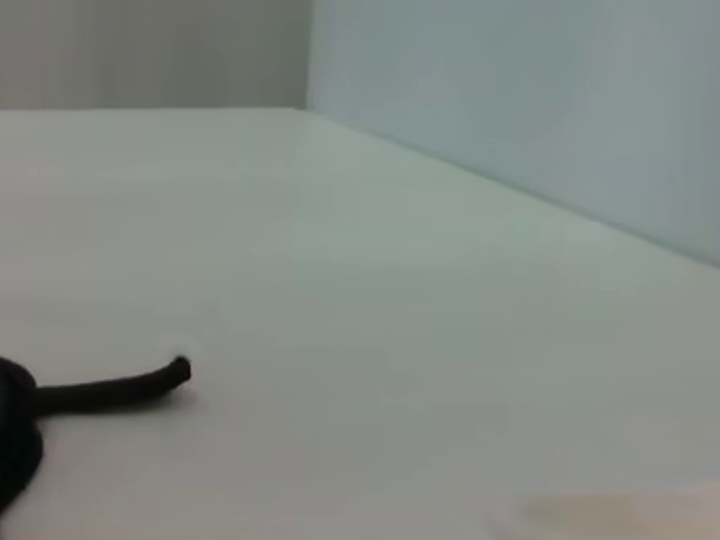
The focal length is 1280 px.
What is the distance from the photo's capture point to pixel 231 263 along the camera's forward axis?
53.8cm

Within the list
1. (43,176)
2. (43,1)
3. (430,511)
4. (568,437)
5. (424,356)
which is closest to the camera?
(430,511)

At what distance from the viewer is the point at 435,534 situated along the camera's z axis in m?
0.34

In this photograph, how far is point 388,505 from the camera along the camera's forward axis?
34.8cm

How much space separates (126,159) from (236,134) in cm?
10.3

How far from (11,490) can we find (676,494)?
0.18m

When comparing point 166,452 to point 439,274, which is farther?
point 439,274

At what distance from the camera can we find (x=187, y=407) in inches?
15.54

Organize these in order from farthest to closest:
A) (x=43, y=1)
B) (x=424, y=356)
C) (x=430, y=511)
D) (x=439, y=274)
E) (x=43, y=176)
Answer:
(x=43, y=1)
(x=43, y=176)
(x=439, y=274)
(x=424, y=356)
(x=430, y=511)

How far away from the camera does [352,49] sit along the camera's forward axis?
0.81m

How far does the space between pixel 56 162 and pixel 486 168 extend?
233 mm

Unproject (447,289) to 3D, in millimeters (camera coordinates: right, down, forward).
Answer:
(37, 8, 535)

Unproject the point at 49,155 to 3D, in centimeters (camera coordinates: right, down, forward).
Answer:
(-16.3, -6.1, 69.0)

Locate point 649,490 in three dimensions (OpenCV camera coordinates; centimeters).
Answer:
(8.3, 6.4, 37.1)

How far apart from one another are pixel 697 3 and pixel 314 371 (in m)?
0.28

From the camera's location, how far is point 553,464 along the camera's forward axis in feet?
1.25

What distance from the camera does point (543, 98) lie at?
674 millimetres

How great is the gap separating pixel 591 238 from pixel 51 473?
0.35 metres

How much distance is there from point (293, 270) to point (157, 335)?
10.0cm

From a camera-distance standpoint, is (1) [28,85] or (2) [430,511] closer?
(2) [430,511]

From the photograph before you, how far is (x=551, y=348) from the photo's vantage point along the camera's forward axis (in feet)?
1.56

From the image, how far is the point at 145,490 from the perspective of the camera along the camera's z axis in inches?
13.52

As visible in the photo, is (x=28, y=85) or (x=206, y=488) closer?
(x=206, y=488)
